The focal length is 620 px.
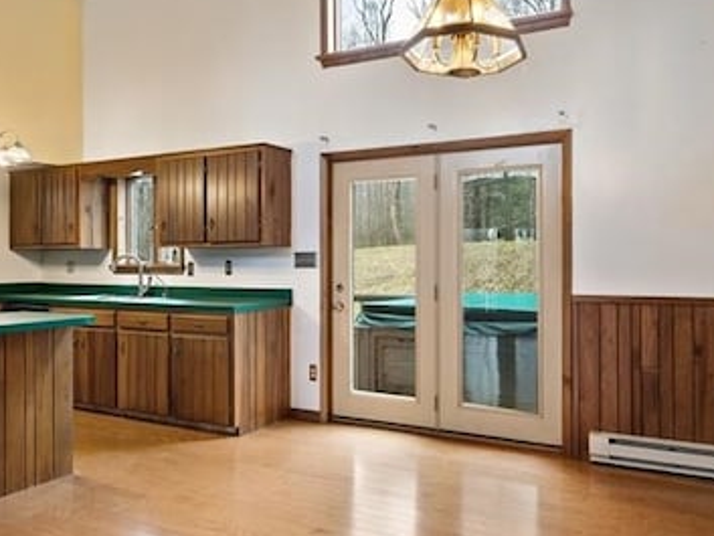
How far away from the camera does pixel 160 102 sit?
5.68m

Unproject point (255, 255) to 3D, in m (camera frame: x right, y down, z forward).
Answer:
(-0.79, -0.10, 5.11)

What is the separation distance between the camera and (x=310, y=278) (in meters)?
4.82

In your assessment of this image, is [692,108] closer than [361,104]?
Yes

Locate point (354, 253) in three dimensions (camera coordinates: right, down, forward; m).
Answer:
(0.00, -0.11, 4.70)

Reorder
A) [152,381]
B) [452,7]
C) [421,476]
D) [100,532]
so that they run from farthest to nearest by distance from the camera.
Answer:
[152,381] > [421,476] > [100,532] > [452,7]

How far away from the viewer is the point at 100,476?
364 centimetres

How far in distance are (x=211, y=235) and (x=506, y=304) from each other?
2.38 m

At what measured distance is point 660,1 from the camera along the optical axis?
344 centimetres

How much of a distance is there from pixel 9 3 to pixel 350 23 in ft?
10.5

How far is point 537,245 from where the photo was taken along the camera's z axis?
12.8ft

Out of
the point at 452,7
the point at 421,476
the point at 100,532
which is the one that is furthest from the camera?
the point at 421,476

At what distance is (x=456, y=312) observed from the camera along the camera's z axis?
4.21m

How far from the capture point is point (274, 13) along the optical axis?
500 cm

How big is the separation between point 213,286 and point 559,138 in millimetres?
3064

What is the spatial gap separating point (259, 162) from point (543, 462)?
2.89m

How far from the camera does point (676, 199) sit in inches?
134

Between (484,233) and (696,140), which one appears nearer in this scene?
(696,140)

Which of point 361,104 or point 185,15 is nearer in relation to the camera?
point 361,104

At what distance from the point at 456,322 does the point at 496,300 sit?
33 cm

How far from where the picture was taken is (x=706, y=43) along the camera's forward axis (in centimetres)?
330

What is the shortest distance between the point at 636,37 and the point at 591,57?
10.7 inches

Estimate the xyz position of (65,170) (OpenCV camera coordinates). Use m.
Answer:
(-2.61, -0.88, 5.98)
